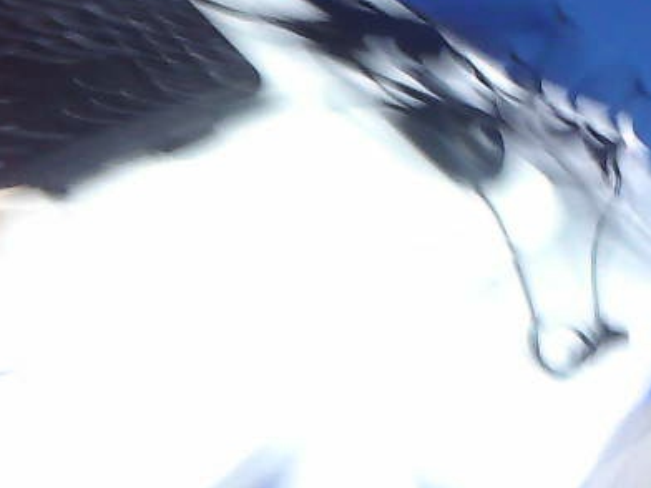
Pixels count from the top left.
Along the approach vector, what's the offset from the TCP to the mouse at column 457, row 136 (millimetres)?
410 mm
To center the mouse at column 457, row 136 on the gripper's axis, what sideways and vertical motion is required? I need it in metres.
0.03 m to the right, 0.18 m down
